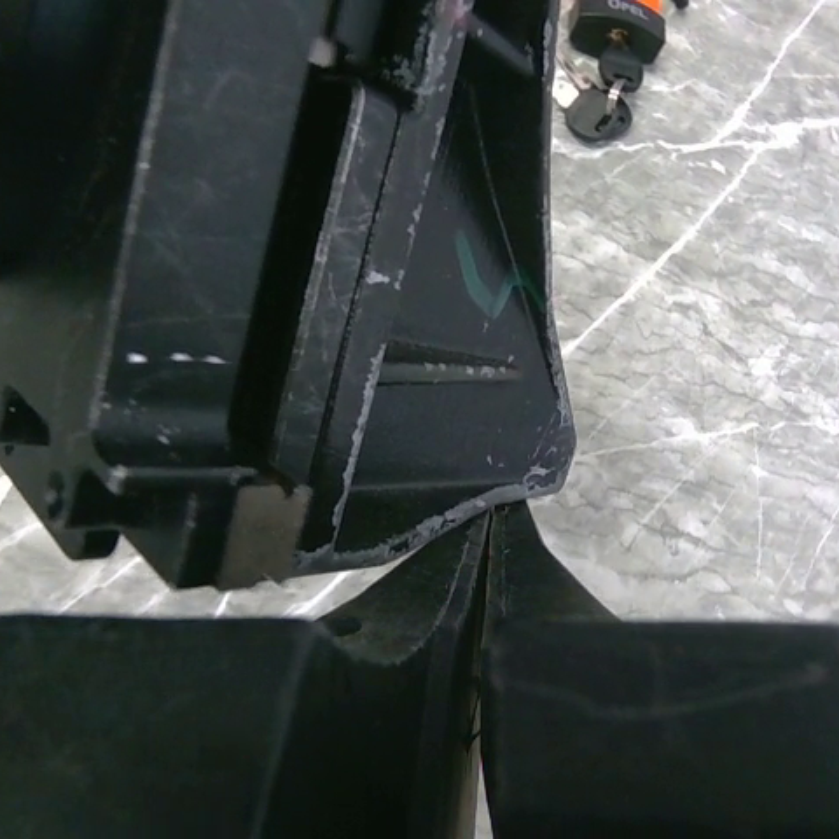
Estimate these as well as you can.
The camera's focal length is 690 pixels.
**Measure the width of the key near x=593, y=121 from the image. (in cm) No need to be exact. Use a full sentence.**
From the image, the width of the key near x=593, y=121 is estimated at 3 cm.

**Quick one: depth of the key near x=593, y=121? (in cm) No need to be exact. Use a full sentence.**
The range from the camera to the key near x=593, y=121 is 32 cm.

